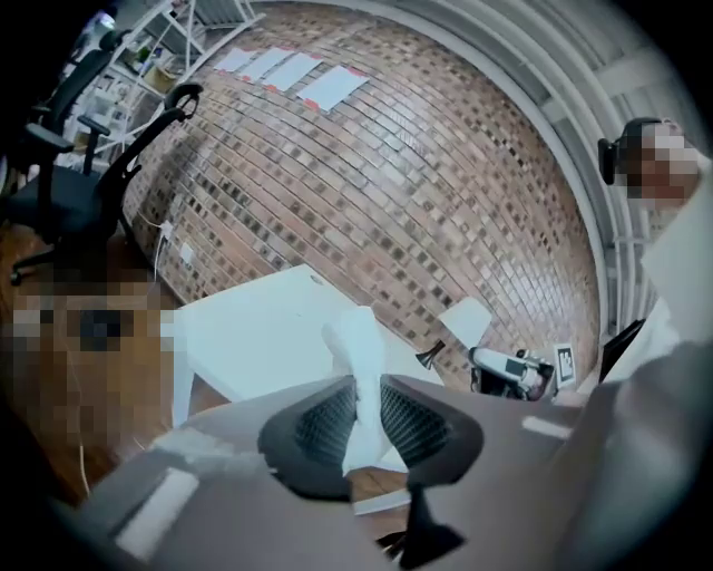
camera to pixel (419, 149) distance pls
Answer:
23.4 inches.
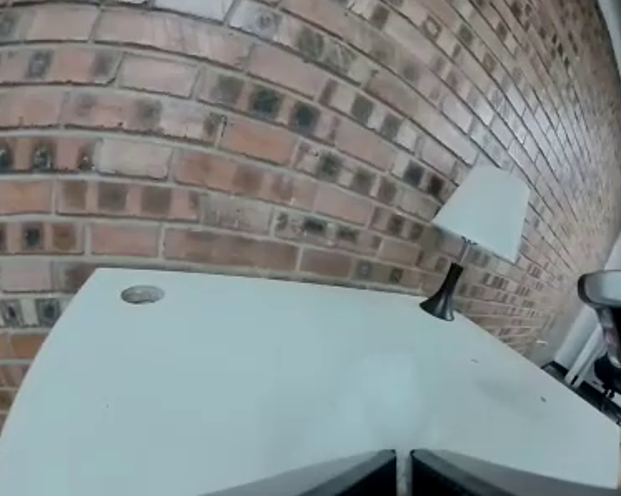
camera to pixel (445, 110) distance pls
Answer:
20.3 inches.
